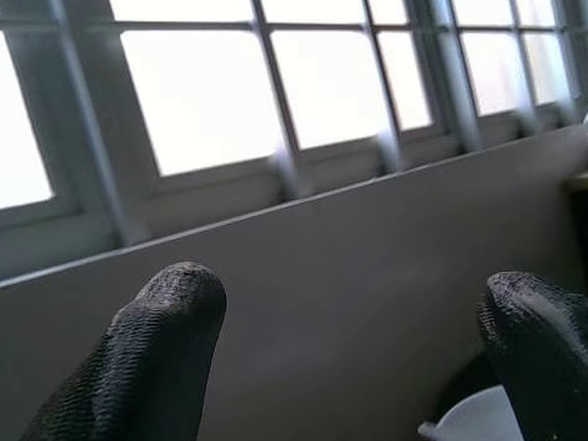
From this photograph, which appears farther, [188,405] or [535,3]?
[535,3]

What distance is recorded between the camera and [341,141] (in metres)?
0.646

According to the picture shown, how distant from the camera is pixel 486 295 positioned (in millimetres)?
100

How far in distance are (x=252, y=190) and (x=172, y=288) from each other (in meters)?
0.464

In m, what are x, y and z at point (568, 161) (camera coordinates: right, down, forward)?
(0.469, -0.101, 0.836)

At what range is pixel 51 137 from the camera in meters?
0.436

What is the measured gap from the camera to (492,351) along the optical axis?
0.097 metres

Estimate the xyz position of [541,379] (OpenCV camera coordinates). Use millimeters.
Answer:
(39, 25, 76)

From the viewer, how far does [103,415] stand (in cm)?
6.2

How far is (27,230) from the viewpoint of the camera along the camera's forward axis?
1.374 ft

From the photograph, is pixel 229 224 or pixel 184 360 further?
pixel 229 224

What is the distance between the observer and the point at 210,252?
1.367 feet

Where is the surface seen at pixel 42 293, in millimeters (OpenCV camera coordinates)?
(-167, 49, 342)

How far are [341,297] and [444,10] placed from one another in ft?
1.781

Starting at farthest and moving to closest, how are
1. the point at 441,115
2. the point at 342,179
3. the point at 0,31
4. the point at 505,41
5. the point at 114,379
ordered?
1. the point at 505,41
2. the point at 441,115
3. the point at 342,179
4. the point at 0,31
5. the point at 114,379

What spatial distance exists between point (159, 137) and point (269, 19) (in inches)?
8.13

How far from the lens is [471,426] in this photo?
385 mm

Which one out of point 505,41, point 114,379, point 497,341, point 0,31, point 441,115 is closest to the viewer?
point 114,379

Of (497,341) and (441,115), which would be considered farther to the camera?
(441,115)

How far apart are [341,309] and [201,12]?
340 millimetres

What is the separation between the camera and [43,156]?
43.2cm

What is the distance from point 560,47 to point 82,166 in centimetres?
98.3

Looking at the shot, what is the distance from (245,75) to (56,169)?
22.8 cm
